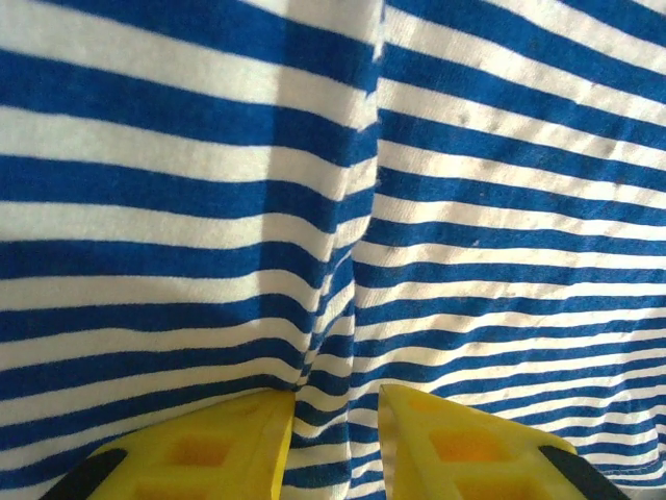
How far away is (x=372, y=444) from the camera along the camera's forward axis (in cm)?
10.9

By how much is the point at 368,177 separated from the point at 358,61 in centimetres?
1.9

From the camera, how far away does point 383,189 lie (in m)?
0.074

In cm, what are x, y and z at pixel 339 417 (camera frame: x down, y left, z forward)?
(3.8, -0.3, 9.3)

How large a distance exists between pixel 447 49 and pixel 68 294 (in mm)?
71

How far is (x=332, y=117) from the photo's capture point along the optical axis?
61 mm

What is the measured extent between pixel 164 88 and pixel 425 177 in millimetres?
46

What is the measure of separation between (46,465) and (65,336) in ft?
0.097

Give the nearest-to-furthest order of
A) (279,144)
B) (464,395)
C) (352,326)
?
(279,144) → (352,326) → (464,395)

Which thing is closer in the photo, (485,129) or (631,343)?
(485,129)

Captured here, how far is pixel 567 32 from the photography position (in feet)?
0.236

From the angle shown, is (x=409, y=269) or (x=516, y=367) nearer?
(x=409, y=269)

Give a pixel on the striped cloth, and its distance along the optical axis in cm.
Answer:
[500, 208], 8.7 cm

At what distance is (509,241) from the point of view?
0.303 feet

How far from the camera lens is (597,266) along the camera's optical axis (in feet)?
0.359

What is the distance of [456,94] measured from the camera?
0.070 m

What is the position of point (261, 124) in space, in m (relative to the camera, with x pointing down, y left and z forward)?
(-0.019, 0.010, 0.060)

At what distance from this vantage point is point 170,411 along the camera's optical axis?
0.258 ft
